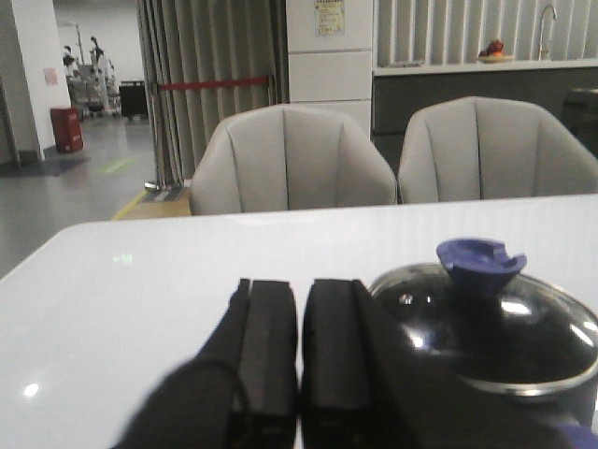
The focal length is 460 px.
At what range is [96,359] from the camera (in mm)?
461

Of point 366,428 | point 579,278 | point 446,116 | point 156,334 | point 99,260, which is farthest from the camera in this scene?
point 446,116

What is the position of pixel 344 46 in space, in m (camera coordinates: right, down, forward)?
(0.302, -1.065, 3.116)

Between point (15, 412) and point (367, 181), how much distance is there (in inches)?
33.21

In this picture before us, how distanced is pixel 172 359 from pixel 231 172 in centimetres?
69.7

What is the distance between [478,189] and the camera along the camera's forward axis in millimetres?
1201

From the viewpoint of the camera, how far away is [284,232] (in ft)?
2.55

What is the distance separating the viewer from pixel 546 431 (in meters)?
0.07

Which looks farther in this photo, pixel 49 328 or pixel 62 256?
pixel 62 256

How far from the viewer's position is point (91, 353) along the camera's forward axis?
1.548ft

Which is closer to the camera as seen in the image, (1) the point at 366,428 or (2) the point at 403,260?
(1) the point at 366,428

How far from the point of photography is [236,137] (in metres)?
1.13

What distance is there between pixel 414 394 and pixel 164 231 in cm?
76.0

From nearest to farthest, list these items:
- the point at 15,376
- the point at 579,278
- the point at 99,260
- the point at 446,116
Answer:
1. the point at 15,376
2. the point at 579,278
3. the point at 99,260
4. the point at 446,116

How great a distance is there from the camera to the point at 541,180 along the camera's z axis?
1142 mm

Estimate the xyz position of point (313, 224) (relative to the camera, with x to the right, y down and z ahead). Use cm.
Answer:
(2.4, 3.6, 81.3)

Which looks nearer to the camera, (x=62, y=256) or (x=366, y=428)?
(x=366, y=428)

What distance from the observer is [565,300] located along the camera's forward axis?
357 millimetres

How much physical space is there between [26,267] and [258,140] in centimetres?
62.1

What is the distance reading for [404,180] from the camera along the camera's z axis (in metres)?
1.08

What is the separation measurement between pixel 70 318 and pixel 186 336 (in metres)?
0.15

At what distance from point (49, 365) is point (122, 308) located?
4.42 inches

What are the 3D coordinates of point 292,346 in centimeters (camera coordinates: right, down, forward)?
(-0.1, 2.8, 9.1)
